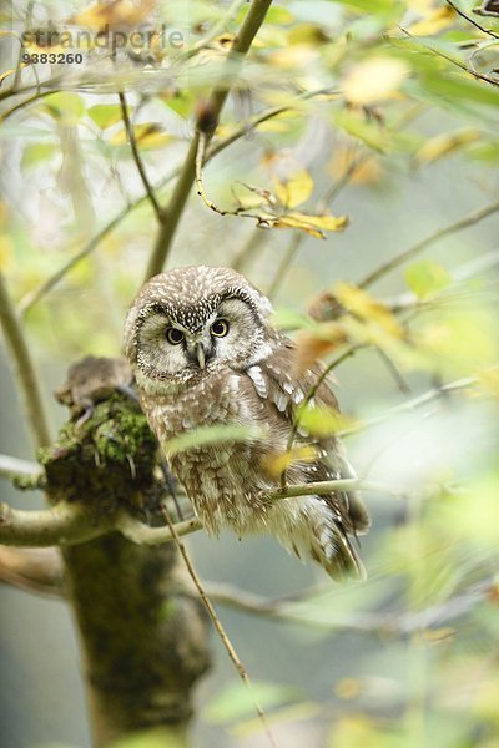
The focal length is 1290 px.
Can you estimate how long the owl is (cm)?
22.3
will need to grip the tree trunk, how wide is it
Answer in cm.
8.4
Looking at the picture, what's the actual width of the owl (cm)?
11.1
Depth reading at the tree trunk (cm)?
92.6
I want to know how far the owl is from the camera. Answer in cm.
81.3
